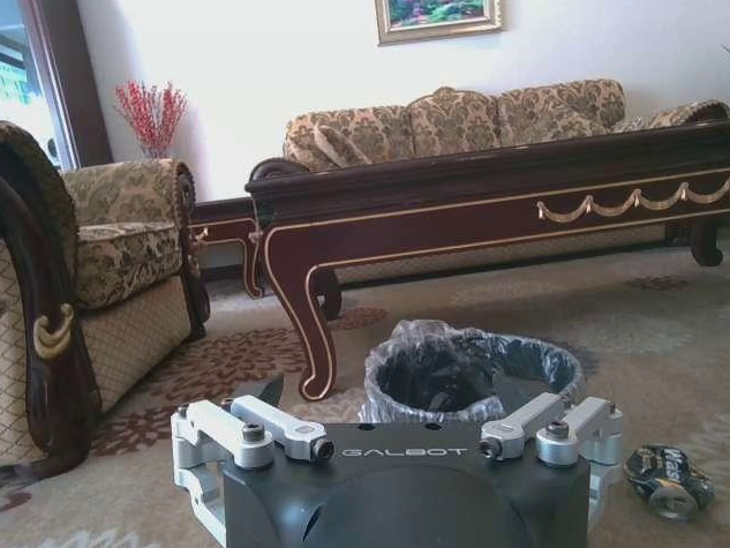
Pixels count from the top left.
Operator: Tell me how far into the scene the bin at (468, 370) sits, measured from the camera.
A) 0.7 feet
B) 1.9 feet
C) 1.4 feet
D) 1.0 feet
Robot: B
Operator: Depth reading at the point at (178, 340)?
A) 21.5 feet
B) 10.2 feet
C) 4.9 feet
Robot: C
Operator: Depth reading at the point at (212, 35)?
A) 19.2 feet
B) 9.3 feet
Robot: B
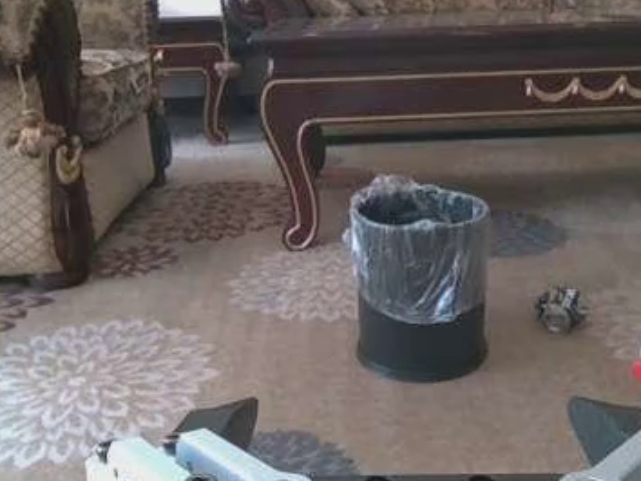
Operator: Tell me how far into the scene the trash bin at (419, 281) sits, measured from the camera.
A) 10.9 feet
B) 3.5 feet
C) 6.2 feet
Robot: B
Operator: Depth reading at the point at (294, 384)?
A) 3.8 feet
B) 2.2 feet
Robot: A
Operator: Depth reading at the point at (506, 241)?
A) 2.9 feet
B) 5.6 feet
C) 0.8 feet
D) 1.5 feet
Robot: B
